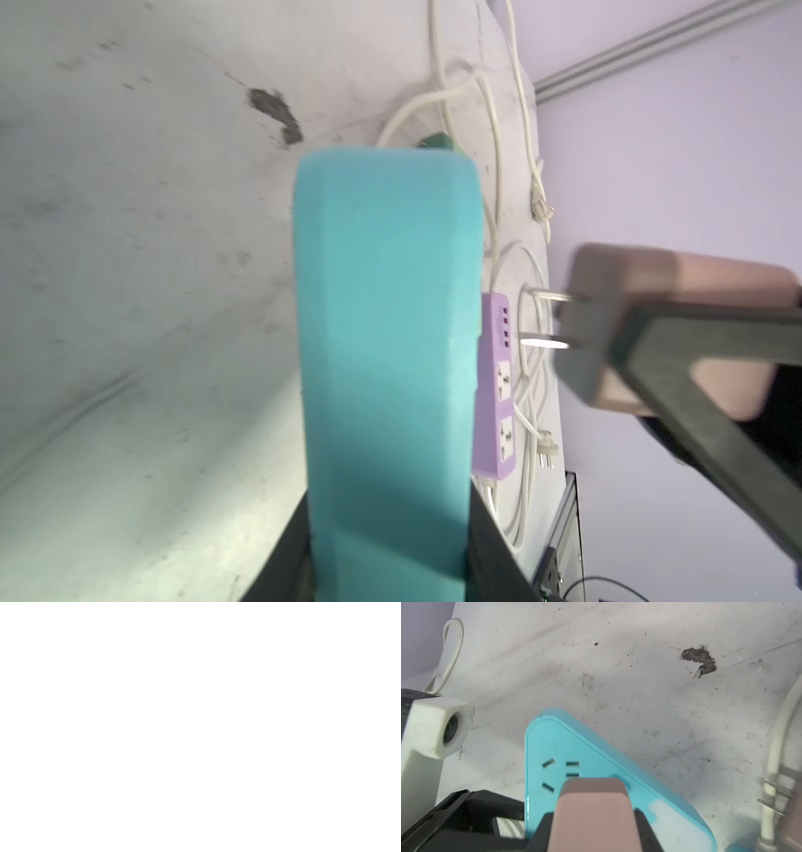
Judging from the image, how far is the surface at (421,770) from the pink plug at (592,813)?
0.129 m
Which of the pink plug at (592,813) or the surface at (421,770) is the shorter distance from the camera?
The pink plug at (592,813)
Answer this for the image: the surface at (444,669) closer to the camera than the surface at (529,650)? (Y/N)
N
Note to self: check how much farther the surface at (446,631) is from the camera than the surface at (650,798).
0.337 m
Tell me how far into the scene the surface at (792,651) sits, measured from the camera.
0.174 m
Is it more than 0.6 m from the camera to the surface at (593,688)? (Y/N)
N
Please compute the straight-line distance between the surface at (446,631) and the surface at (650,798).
0.557 m
